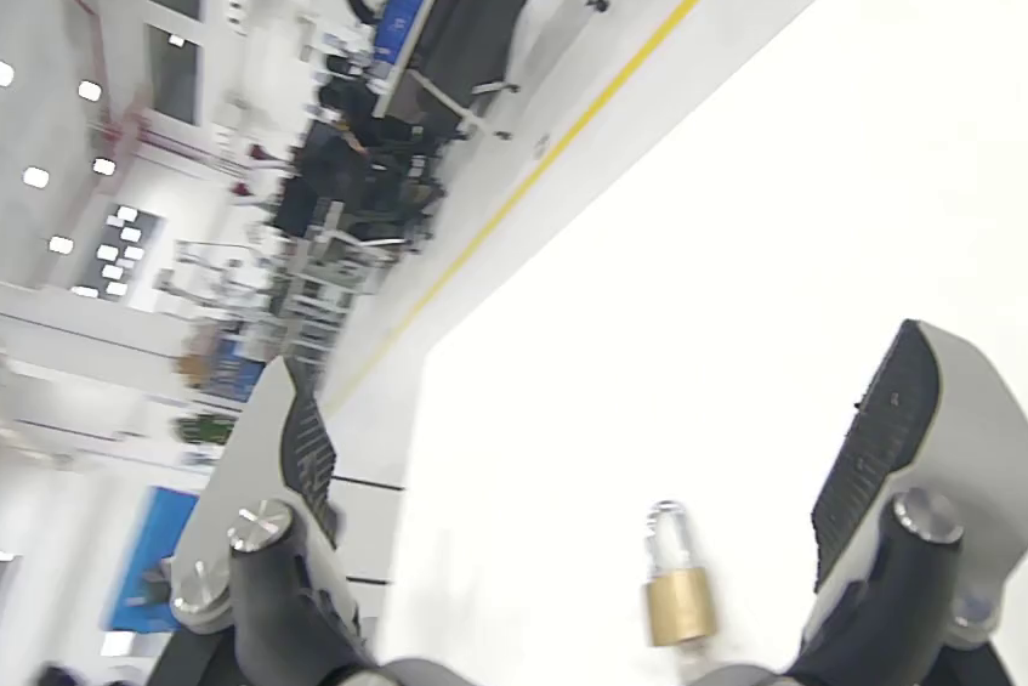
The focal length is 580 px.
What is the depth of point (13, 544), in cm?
480.7
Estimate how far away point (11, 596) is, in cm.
463.1
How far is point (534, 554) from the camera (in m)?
0.471
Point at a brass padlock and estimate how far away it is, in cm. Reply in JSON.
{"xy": [681, 614], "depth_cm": 29.6}
